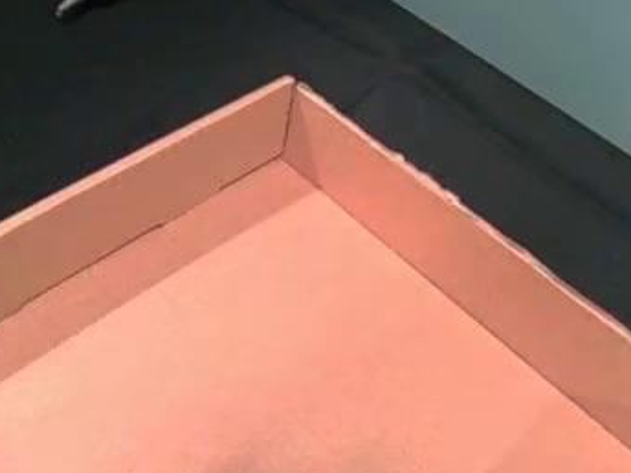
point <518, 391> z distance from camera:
0.264 metres
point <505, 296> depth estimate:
0.265 metres
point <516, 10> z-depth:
0.677 metres
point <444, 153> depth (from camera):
0.338 metres
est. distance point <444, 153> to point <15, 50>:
0.208 metres
